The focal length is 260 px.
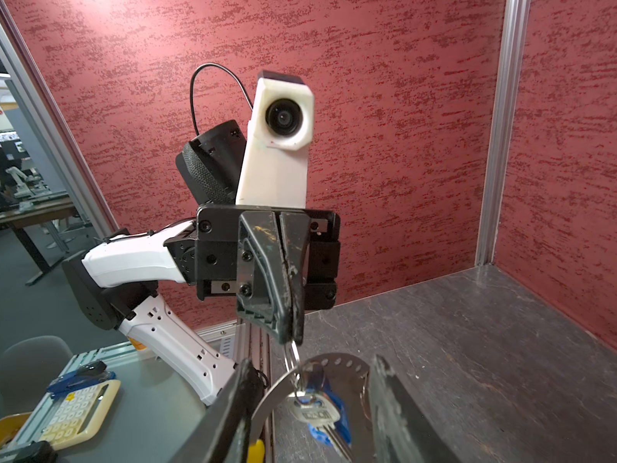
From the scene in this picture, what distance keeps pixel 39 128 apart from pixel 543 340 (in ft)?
3.743

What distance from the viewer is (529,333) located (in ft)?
1.977

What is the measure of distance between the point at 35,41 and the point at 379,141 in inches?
28.41

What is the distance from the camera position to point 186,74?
0.532 metres

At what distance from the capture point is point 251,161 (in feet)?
0.575

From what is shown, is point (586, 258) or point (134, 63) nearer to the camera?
point (134, 63)

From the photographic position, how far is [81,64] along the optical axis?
0.497 m

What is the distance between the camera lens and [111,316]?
391 mm

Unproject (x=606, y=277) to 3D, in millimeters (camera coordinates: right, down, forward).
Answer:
(619, 90, 543)

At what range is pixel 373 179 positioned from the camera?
2.279ft

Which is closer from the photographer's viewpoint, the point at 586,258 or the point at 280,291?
the point at 280,291

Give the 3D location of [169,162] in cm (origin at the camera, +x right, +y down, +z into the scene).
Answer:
(-32.1, -15.0, 59.5)

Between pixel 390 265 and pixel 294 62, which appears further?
pixel 390 265

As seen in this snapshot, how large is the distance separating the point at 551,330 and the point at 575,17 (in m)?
0.606

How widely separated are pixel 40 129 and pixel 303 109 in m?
0.655

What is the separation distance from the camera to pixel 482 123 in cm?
68.5

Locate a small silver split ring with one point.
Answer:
(294, 361)

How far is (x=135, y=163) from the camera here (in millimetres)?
585

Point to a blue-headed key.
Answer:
(341, 421)
